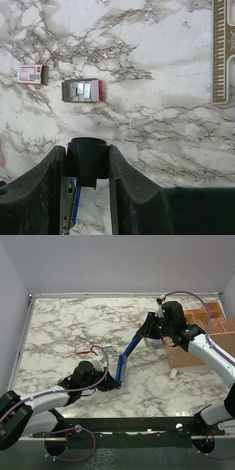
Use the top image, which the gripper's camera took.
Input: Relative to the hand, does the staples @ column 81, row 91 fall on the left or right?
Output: left
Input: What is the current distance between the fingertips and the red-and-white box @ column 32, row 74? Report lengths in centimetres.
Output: 32.1
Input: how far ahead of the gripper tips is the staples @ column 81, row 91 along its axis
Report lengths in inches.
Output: 7.8
